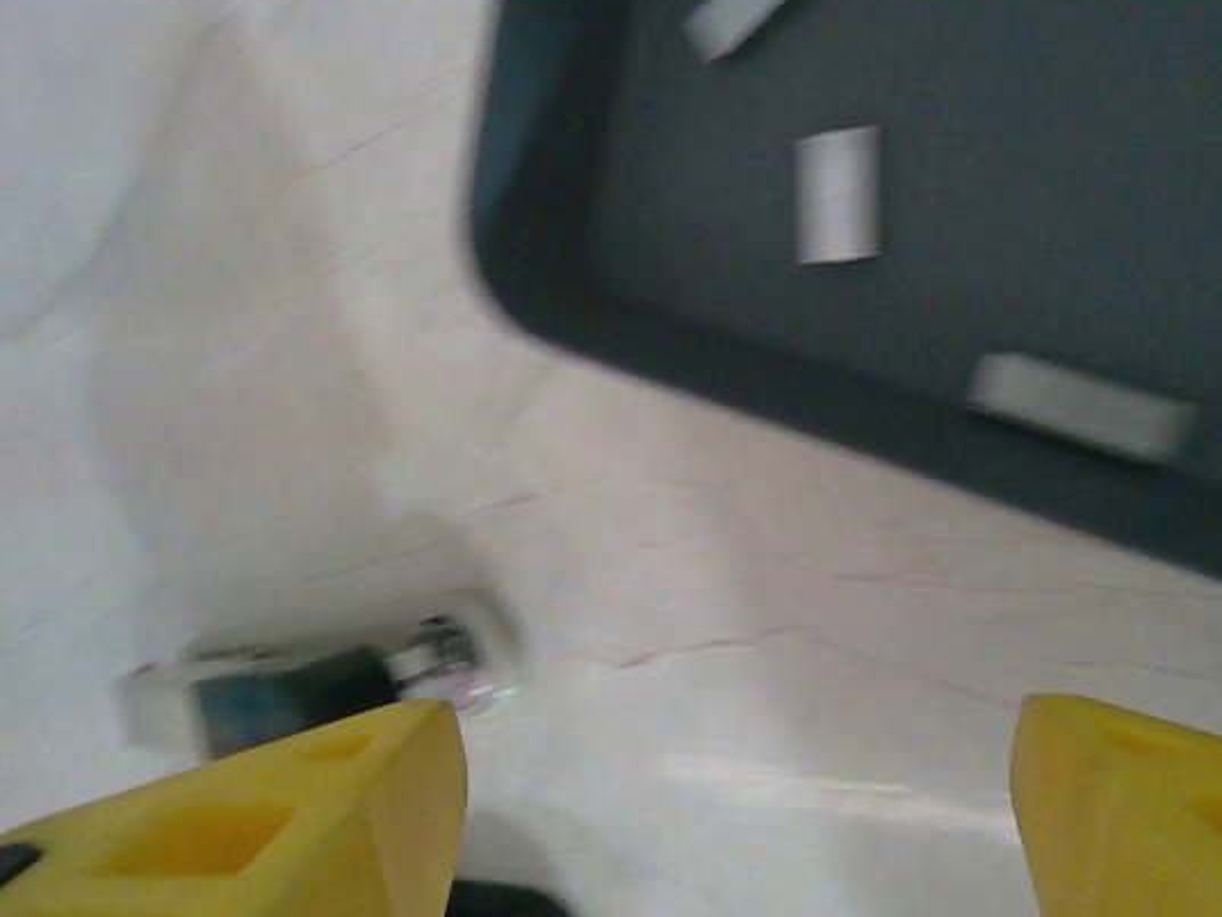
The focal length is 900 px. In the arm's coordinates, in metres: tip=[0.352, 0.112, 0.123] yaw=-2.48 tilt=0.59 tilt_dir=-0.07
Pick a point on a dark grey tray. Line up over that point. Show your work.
Dark grey tray: pixel (1157, 87)
Spot straight below the gripper: (961, 532)
Error right in the picture ≈ 0.037 m
Error up in the picture ≈ 0.088 m
Picture right, in the arm's axes = (cos(yaw), sin(yaw)) = (cos(-2.48), sin(-2.48)) = (-0.789, -0.614)
Picture up, in the arm's axes = (-sin(yaw), cos(yaw)) = (0.614, -0.789)
Move = error right × picture right + error up × picture up = 0.037 × (-0.789, -0.614) + 0.088 × (0.614, -0.789) = (0.025, -0.092) m
Goal = tip + move = (0.352, 0.112) + (0.025, -0.092) = (0.377, 0.020) m
Distance to move = √(0.025² + (-0.092)²) = 0.095 m
Already lined up (within 0.02 m)? 0.095 ≥ 0.02, so no
